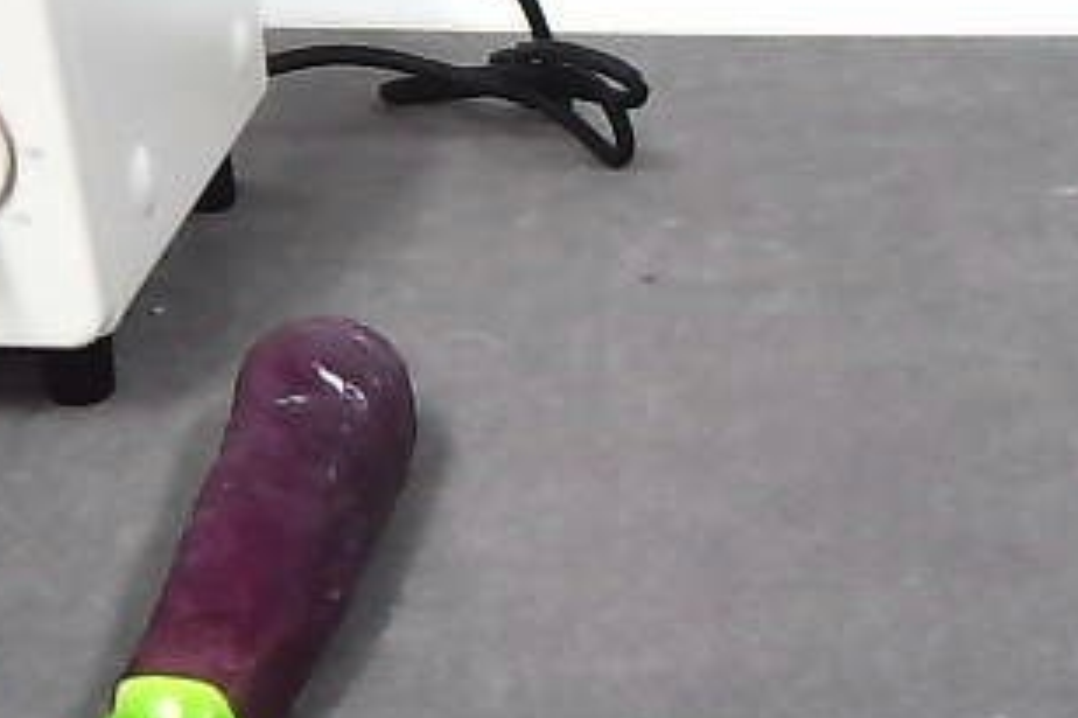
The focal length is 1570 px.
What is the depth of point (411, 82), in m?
0.630
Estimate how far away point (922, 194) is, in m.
0.585
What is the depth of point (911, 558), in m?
0.381
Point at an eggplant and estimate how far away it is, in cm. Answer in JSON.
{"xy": [264, 579], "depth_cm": 31.4}
